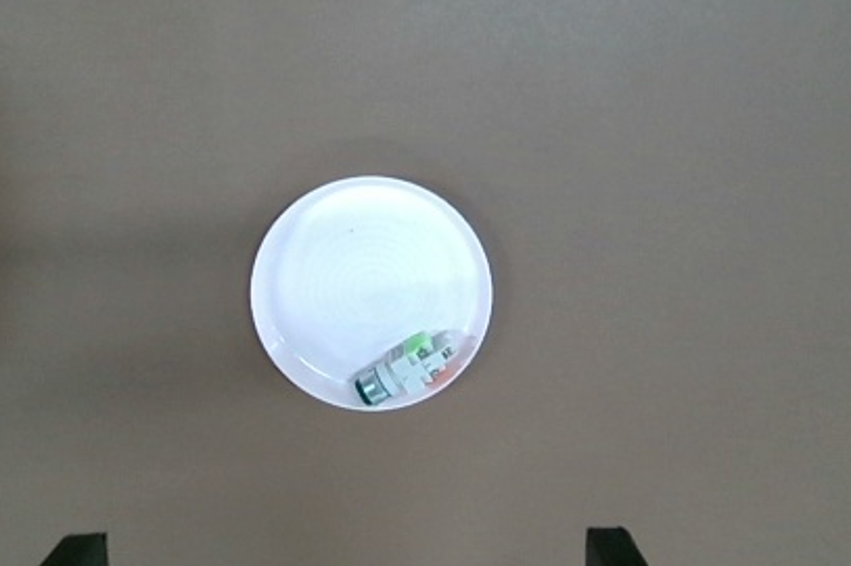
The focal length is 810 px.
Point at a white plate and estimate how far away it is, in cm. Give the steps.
Location: (371, 264)
Edge pixels: (251, 294), (492, 294)
Size in the image = 492 - 251 = 241 px
Real size: about 18.6 cm
Distance from the camera = focal length * real size / size in the image = 810 * 18.6 / 241 = 62.5 cm
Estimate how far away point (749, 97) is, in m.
0.606
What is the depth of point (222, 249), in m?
0.629
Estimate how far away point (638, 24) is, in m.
0.596
